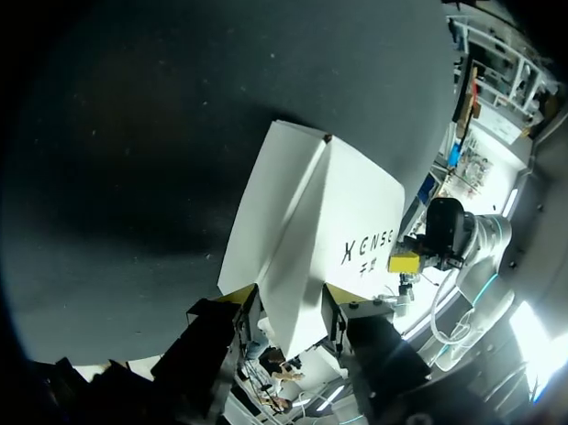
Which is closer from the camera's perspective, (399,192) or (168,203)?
(168,203)

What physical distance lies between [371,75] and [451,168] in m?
4.365

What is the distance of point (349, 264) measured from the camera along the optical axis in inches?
5.25

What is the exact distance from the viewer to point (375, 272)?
0.189m

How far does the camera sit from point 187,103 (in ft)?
0.223

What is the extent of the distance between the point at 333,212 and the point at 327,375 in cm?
599.2

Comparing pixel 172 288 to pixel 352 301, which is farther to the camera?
pixel 172 288

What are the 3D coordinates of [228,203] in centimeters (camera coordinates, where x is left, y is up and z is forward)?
(3.4, 0.5, 11.6)

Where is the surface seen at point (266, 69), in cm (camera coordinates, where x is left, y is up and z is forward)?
(1.0, 7.4, 7.9)

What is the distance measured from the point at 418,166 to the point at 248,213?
18.60 inches

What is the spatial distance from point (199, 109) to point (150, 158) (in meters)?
0.032

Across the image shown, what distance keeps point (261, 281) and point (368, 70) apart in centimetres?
18.3

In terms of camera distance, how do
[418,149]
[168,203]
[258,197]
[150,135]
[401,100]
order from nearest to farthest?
[150,135] < [168,203] < [258,197] < [401,100] < [418,149]

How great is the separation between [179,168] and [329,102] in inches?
4.14

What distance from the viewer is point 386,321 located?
0.212 ft

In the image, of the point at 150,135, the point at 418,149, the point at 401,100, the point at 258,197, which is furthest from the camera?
the point at 418,149

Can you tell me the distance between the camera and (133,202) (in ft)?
0.244

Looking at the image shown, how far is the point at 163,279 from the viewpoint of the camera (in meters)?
0.111

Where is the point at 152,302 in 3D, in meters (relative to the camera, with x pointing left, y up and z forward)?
(0.103, -0.068, 0.112)

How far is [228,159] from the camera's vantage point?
99 mm

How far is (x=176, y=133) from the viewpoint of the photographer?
0.073 meters

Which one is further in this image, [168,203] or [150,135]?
[168,203]

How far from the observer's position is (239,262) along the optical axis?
127 mm
